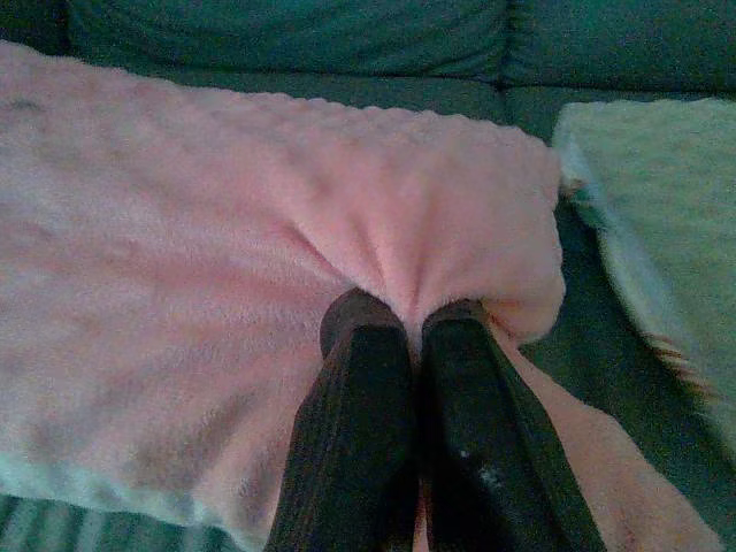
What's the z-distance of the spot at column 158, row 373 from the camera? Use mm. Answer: 97 millimeters
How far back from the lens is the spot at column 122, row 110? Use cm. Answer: 16.7 centimeters
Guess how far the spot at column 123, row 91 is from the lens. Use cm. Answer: 17.9 centimeters
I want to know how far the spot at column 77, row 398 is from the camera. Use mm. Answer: 93 millimeters
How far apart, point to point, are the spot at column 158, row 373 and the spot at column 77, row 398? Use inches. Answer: 0.6 inches
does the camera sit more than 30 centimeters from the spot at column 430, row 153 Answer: No
